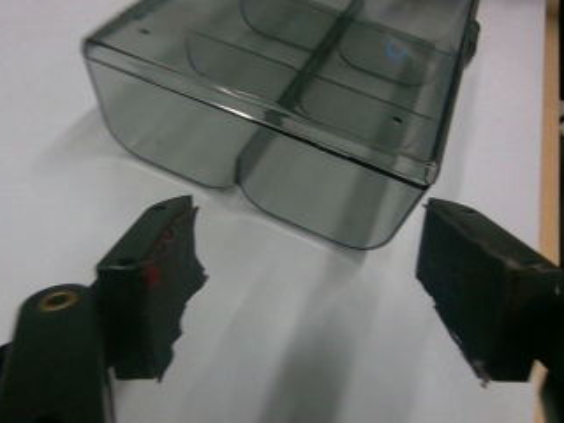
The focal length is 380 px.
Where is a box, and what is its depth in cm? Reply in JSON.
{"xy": [288, 113], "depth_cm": 12.2}
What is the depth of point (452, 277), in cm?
8.7
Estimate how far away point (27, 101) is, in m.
0.18
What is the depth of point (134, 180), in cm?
15.9
